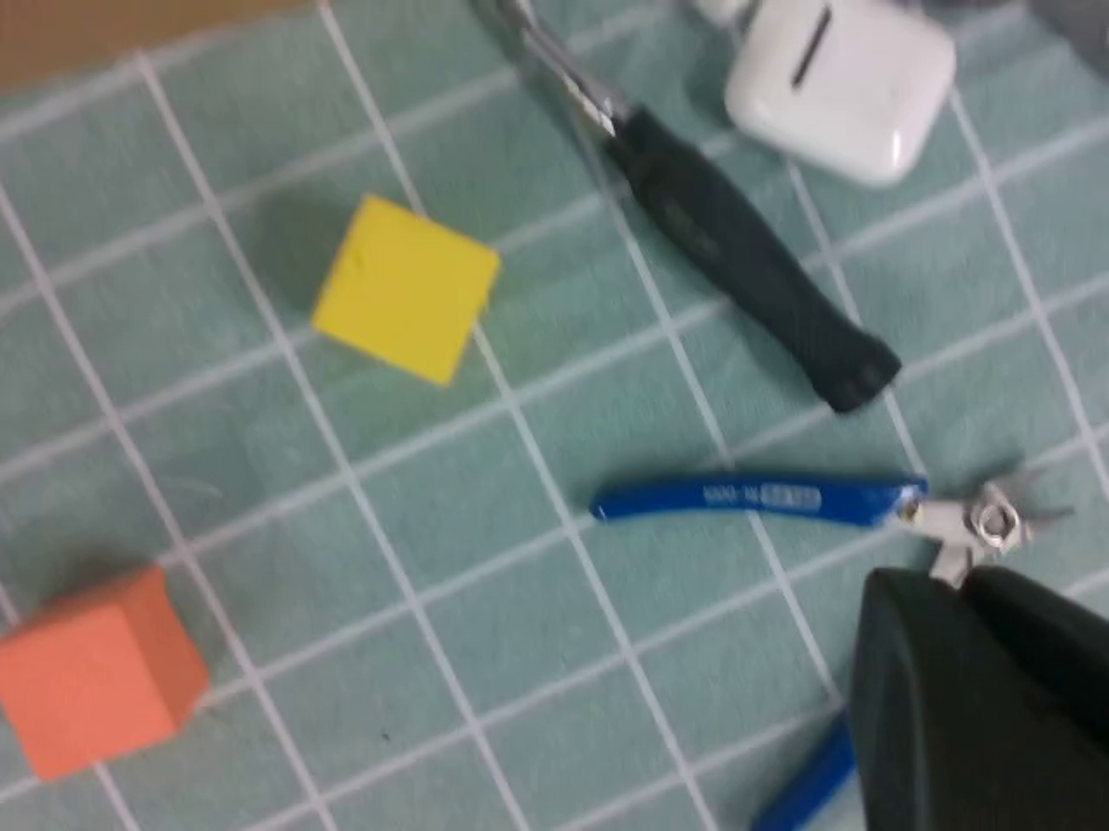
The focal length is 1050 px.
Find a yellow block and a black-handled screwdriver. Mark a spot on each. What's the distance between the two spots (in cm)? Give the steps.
Yellow block: at (409, 281), depth ~ 24.4 cm
Black-handled screwdriver: at (690, 199), depth ~ 26.5 cm
Offset across the image ~ 7.2 cm
Depth offset = 26.5 - 24.4 = 2.1 cm
Distance = sqrt(offset across the image**2 + depth offset**2) = sqrt(7.2**2 + 2.1**2) = 7.5 cm
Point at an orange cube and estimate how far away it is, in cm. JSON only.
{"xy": [101, 674], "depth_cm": 25.2}
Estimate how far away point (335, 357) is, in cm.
28.3
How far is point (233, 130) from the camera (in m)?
0.278
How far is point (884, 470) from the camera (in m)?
0.294
